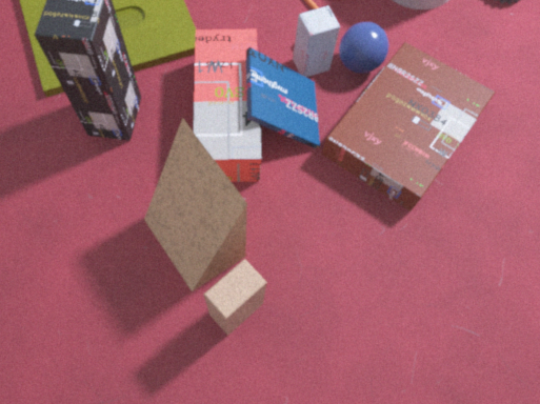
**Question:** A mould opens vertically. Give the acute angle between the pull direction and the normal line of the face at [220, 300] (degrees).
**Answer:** 1

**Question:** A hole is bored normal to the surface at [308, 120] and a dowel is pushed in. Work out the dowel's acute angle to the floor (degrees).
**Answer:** 52

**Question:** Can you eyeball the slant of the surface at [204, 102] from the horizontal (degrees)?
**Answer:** 0

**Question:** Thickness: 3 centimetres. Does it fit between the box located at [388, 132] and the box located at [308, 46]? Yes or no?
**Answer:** Yes

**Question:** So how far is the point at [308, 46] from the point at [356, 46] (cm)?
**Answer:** 4

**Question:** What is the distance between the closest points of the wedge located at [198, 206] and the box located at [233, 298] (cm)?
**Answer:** 2

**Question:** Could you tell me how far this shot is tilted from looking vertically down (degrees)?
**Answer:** 25

